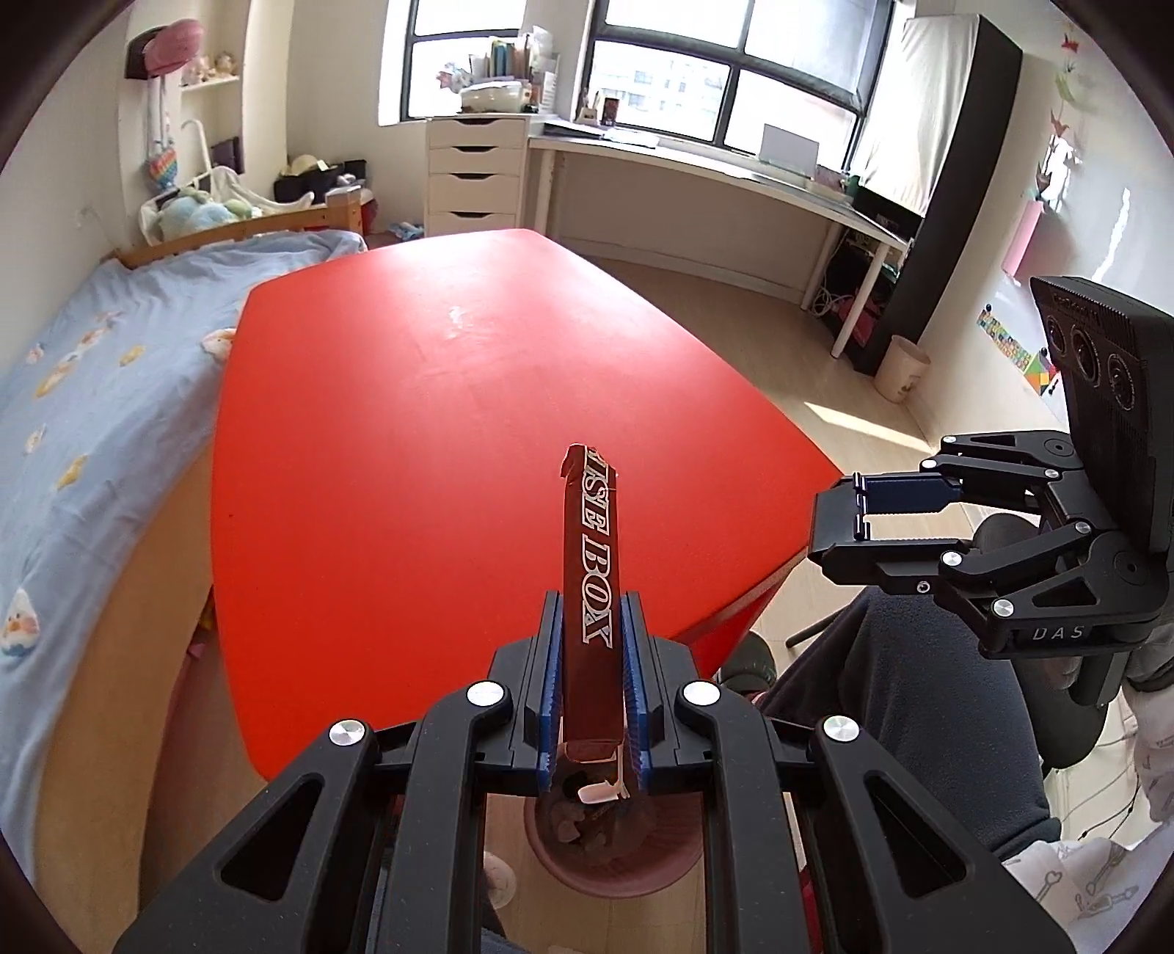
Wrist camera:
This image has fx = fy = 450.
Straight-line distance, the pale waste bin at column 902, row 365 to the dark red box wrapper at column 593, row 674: 187 centimeters.
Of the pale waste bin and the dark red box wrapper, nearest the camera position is the dark red box wrapper.
